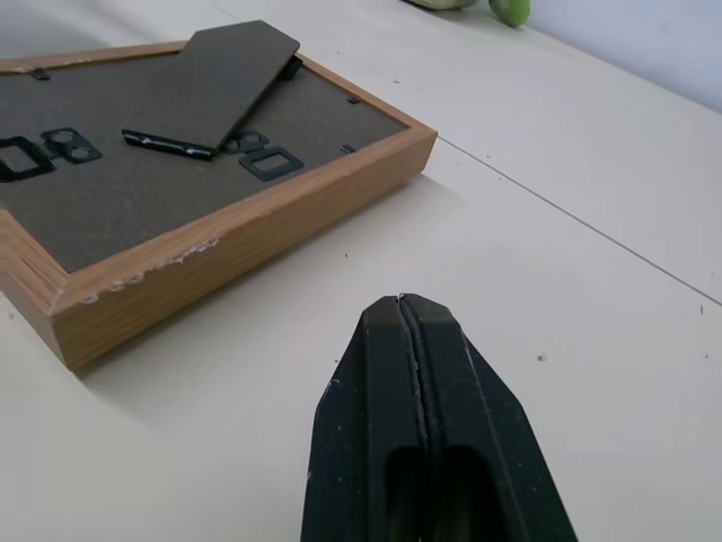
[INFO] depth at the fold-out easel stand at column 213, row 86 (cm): 18.8
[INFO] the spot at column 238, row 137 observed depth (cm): 17.0
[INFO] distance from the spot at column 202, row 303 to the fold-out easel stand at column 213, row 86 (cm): 10.1
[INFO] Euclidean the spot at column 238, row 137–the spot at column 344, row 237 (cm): 5.7
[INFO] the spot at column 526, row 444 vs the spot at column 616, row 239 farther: spot at column 616, row 239
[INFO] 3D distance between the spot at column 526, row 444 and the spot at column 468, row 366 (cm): 1.3
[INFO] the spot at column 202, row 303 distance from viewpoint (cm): 14.2
